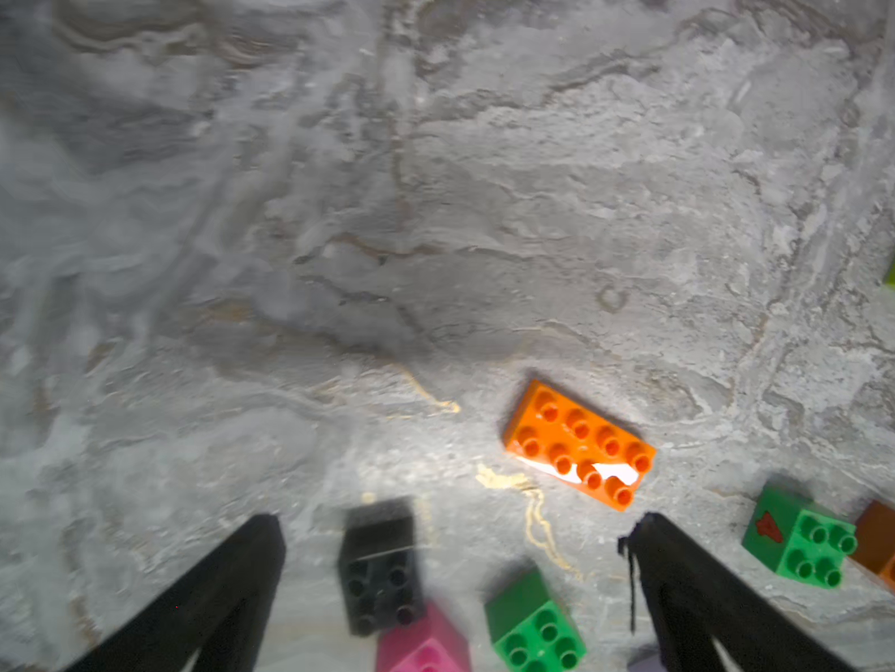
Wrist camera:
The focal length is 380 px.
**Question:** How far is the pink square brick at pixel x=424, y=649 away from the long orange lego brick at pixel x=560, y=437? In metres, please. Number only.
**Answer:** 0.105

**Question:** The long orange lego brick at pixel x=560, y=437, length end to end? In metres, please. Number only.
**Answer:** 0.066

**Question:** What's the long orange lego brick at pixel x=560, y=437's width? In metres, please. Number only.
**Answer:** 0.031

